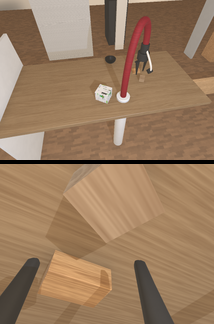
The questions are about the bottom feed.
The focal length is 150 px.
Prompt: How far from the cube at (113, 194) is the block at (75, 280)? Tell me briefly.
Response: roughly 8.8 centimetres

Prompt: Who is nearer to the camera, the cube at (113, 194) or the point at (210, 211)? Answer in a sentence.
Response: The cube at (113, 194) is in front.

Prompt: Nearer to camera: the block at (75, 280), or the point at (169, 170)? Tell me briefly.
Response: The point at (169, 170), I think.

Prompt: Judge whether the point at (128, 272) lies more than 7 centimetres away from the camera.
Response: Yes

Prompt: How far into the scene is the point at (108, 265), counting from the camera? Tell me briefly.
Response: About 15.9 centimetres from the camera.

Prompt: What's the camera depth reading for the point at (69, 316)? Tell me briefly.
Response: Around 23.2 centimetres.

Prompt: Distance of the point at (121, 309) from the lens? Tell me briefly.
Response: Estimated at 22.0 centimetres.

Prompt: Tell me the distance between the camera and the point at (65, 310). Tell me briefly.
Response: 22.0 centimetres.

